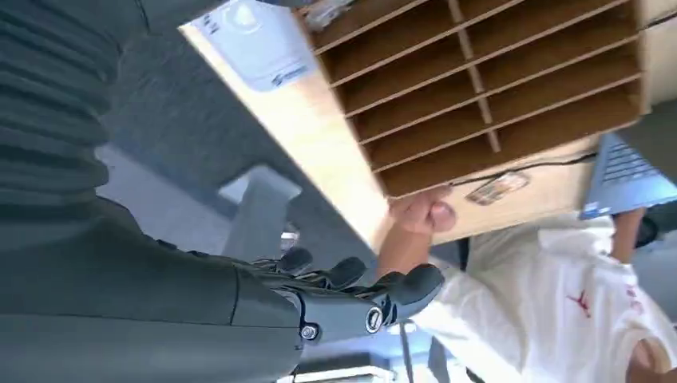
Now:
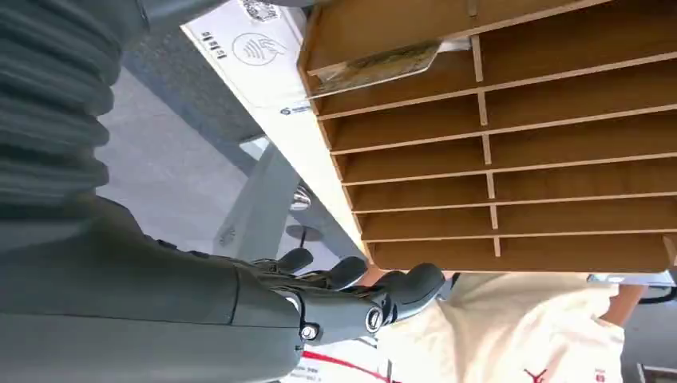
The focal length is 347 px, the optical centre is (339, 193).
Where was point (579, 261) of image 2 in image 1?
[568, 133]
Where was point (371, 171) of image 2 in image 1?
[370, 96]
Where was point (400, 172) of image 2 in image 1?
[396, 88]
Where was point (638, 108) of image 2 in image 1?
out of view
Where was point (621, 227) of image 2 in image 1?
[593, 86]
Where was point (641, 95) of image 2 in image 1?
out of view
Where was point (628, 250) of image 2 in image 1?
[605, 112]
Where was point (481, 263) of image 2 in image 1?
[485, 162]
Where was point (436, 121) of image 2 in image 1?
[417, 32]
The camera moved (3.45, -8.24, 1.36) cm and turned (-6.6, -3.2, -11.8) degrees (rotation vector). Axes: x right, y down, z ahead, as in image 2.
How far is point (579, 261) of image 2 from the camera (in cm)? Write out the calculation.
In image 1: (568, 133)
Lens distortion: small
Corrected for the turn = (568, 133) rotated by (6.6, 3.2, 11.8) degrees = (614, 142)
Parallax in y = 142 - 261 = -119 px
Pixels from centre = 142 - 193 = -51 px
Depth = (focal length * move down - pixels from centre * move ahead) / parallax = (347 * (-8.24) - (-51) * 1.36) / (-119) = (-2859.28 - (-69.36)) / (-119) = -2789.92 / (-119) = 23.4 cm
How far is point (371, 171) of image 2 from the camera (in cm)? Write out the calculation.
In image 1: (370, 96)
Lens distortion: small
Corrected for the turn = (370, 96) rotated by (6.6, 3.2, 11.8) degrees = (416, 62)
Parallax in y = 62 - 171 = -109 px
Pixels from centre = 62 - 193 = -131 px
Depth = (focal length * move down - pixels from centre * move ahead) / parallax = (347 * (-8.24) - (-131) * 1.36) / (-109) = (-2859.28 - (-178.16)) / (-109) = -2681.12 / (-109) = 24.6 cm
